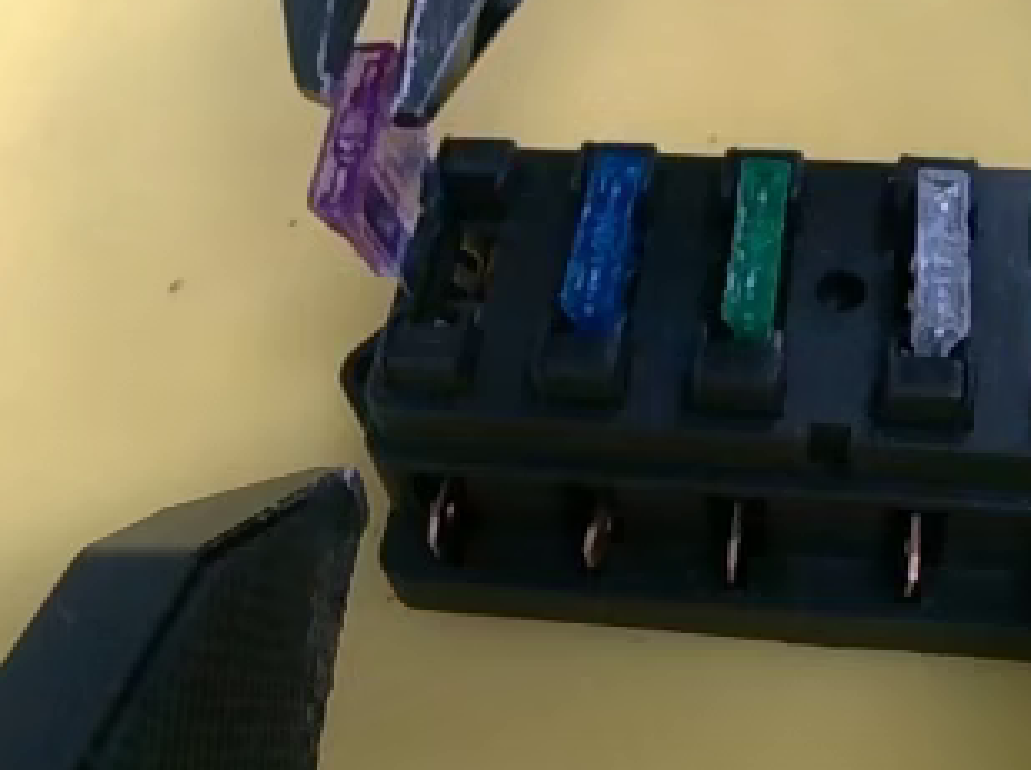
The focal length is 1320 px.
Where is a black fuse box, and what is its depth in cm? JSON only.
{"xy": [1019, 495], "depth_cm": 12.0}
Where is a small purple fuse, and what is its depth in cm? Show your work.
Position in the image: (365, 191)
Opposite edges: (354, 247), (399, 52)
Span in pixels = sqrt((399 - 354)^2 + (247 - 52)^2) = 200 px
Real span ≈ 1.8 cm
Depth = focal length * real span / span in pixels = 1320 * 1.8 / 200 = 11.9 cm
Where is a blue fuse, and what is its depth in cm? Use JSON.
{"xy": [618, 175], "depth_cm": 13.1}
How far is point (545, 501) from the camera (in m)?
0.133
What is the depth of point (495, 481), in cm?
13.1
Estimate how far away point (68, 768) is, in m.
0.061
